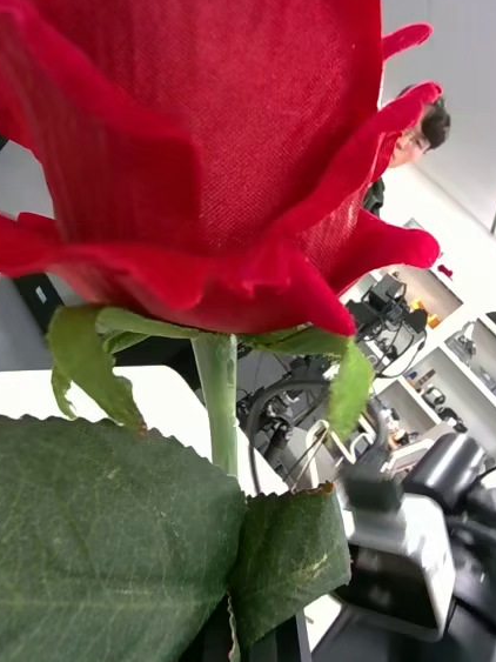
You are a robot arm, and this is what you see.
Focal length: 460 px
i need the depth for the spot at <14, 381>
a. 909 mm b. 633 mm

b.

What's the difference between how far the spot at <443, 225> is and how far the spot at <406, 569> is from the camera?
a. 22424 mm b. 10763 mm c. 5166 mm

c.

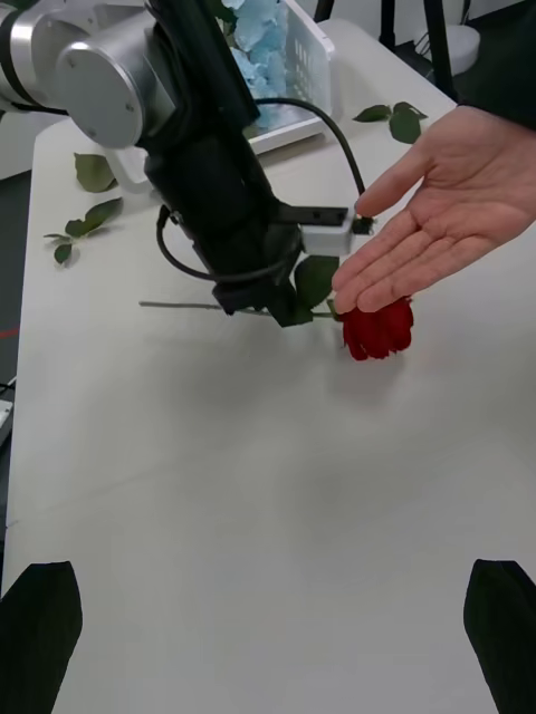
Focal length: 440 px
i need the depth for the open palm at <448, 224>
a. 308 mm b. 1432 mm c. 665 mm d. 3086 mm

a.

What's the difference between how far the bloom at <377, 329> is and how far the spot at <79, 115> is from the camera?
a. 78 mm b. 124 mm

b.

